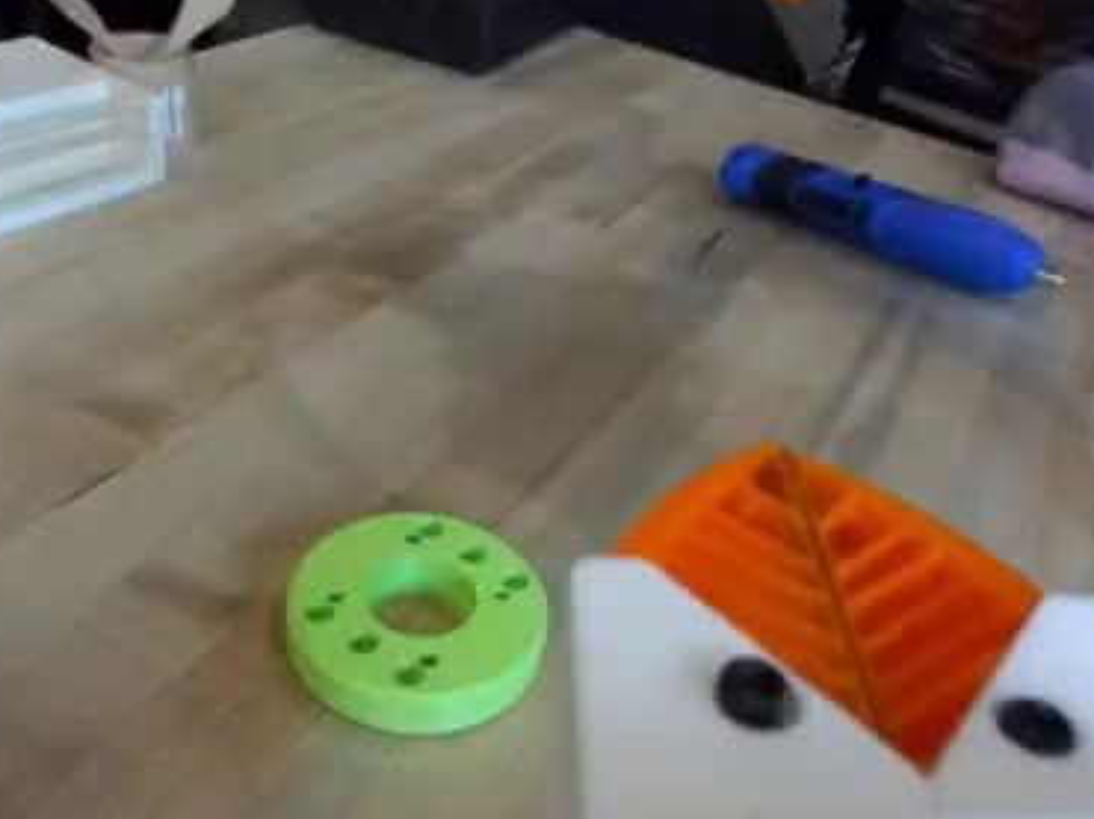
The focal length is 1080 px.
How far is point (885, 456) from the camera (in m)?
0.519
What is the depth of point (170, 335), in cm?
51.1
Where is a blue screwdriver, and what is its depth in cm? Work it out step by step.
Position in the image: (947, 240)
Opposite edges: (721, 167), (1061, 280)
Size in pixels = sqrt((1061 - 721)^2 + (280 - 167)^2) = 358 px
True size ≈ 23.5 cm
Depth = focal length * true size / size in pixels = 1080 * 23.5 / 358 = 70.9 cm
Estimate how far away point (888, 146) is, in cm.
88.4
